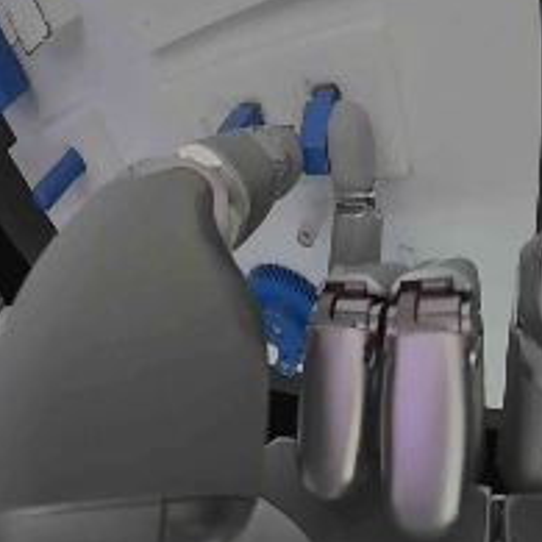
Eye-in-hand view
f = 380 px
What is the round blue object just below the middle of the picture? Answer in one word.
Gear

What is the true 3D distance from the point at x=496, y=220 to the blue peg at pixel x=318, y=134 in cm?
8.1

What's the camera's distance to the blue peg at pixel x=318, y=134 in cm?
12.7

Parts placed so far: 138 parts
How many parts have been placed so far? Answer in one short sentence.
So far, 138 parts have been placed.

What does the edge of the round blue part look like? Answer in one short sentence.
Its edge is lined with small ridges or teeth.

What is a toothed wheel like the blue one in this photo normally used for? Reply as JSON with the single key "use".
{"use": "passing turning motion between parts of a machine"}

